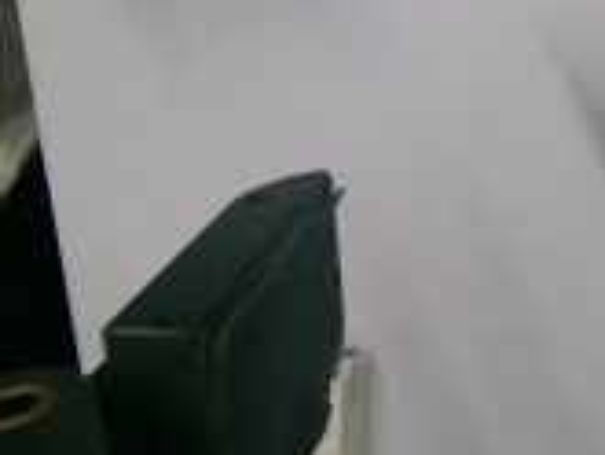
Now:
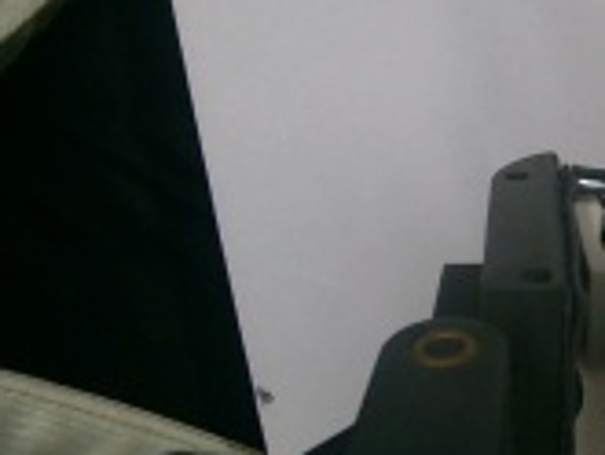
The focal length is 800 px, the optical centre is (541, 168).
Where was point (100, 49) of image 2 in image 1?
[0, 273]
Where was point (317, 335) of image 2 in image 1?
out of view
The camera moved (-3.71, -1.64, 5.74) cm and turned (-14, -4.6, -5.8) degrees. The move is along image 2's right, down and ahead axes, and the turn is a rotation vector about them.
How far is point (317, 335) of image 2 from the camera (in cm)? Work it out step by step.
Same point in image 1: out of view, so can't triangulate
Depth ≈ 14.5 cm
